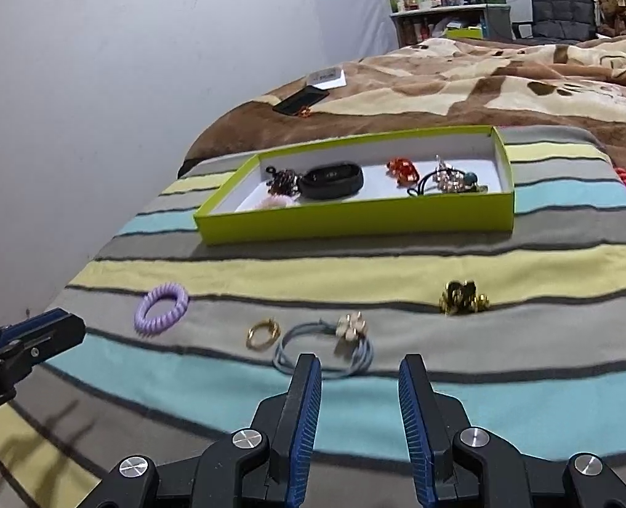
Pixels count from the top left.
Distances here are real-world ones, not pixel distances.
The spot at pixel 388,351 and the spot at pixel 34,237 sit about 63.2 inches from each other.
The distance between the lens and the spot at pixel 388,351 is 7.7 inches.
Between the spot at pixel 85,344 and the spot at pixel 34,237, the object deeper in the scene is the spot at pixel 34,237.
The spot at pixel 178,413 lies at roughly 7.8 inches from the camera.
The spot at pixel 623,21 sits 50.8 inches from the camera.
